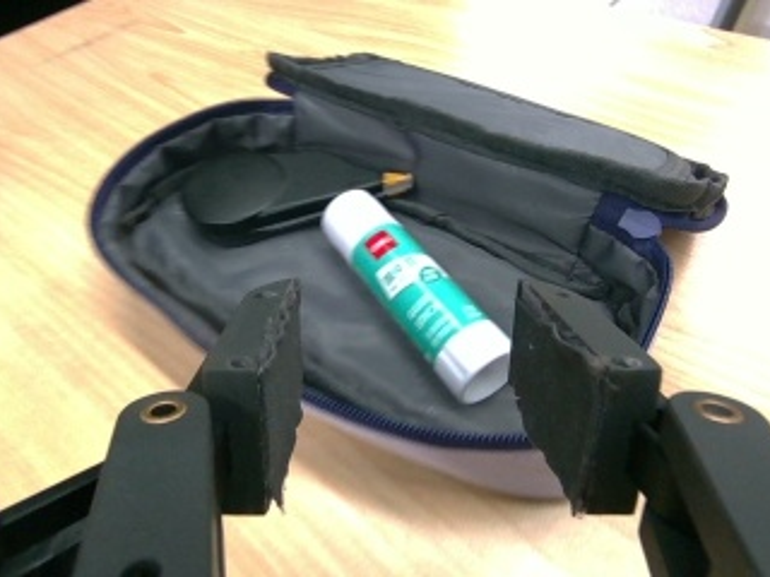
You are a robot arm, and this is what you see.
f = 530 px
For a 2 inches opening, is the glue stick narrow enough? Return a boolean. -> True
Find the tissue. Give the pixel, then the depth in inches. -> No tissue visible
